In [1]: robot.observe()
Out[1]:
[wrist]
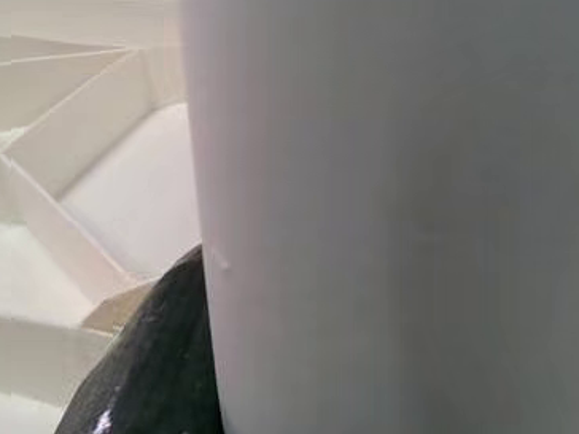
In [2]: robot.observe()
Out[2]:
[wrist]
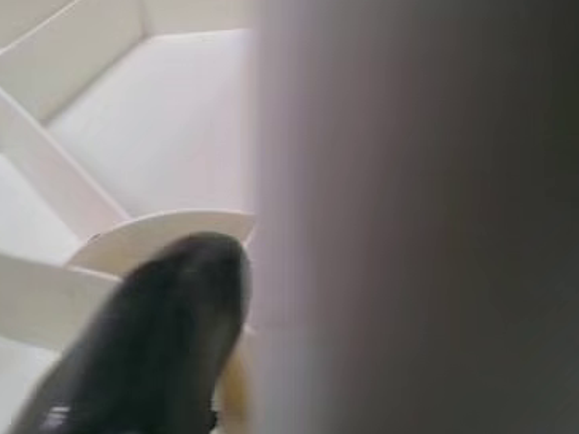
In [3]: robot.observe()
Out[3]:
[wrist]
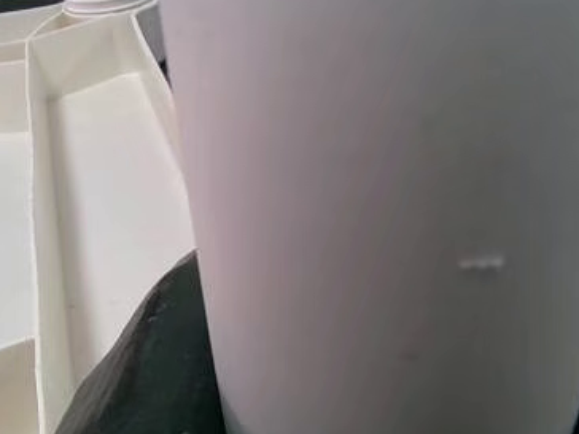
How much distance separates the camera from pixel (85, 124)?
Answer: 0.310 m
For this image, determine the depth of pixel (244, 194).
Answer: 0.052 m
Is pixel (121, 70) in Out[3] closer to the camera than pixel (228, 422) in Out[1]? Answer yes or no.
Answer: no
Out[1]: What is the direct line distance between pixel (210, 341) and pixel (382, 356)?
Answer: 0.021 m
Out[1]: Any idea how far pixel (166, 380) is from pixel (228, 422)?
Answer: 0.007 m
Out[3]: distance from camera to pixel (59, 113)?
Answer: 0.322 m
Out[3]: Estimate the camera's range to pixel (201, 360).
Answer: 0.064 m
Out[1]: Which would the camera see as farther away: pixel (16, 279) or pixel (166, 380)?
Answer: pixel (16, 279)
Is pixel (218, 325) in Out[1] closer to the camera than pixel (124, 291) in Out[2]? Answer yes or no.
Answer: yes
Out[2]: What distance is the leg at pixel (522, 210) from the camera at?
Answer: 0.047 m
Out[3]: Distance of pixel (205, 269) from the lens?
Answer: 0.057 m
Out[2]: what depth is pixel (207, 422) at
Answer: 0.073 m
